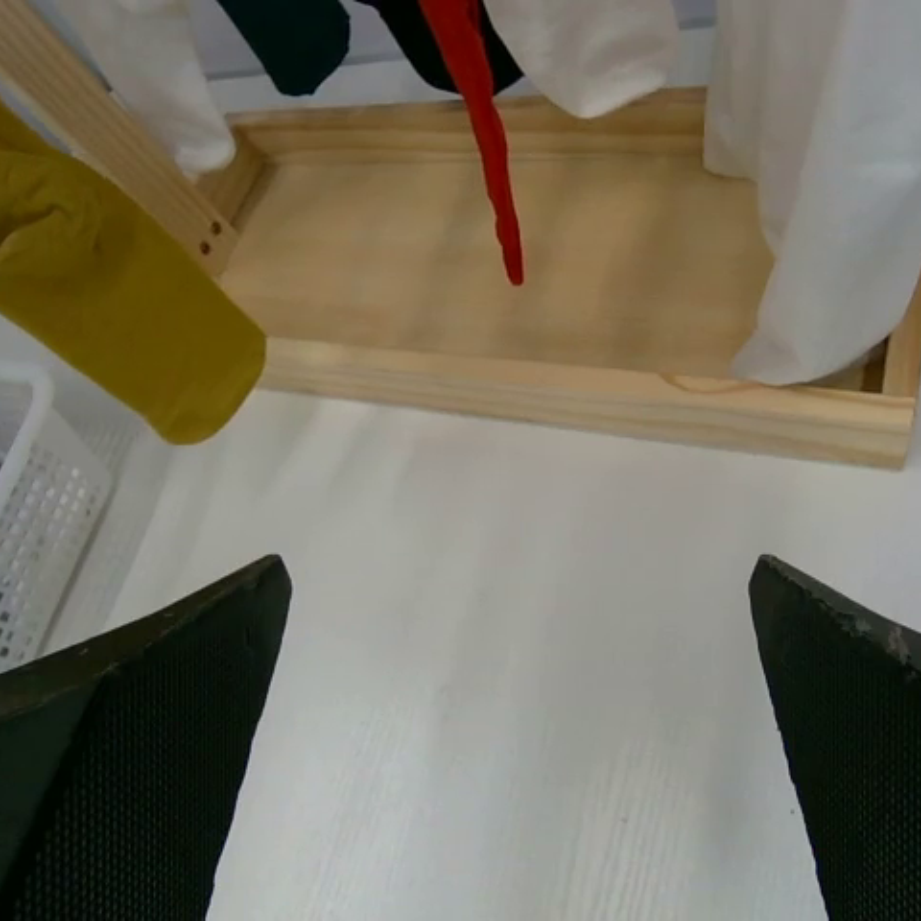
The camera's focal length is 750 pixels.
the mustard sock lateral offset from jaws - 7.3 inches left
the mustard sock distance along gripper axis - 6.8 inches
